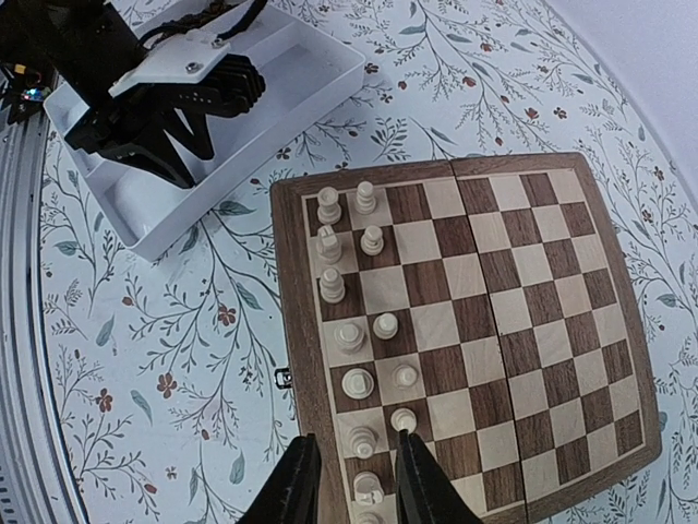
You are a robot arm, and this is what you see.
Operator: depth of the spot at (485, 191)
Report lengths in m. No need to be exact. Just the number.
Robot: 0.28
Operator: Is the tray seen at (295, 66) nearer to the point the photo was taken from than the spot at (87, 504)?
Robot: No
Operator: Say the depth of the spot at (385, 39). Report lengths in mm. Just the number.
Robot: 367
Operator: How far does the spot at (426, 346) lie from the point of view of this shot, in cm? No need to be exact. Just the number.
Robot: 24
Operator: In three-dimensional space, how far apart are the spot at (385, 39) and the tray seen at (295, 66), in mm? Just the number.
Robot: 109
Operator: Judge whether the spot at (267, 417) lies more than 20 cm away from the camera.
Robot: Yes
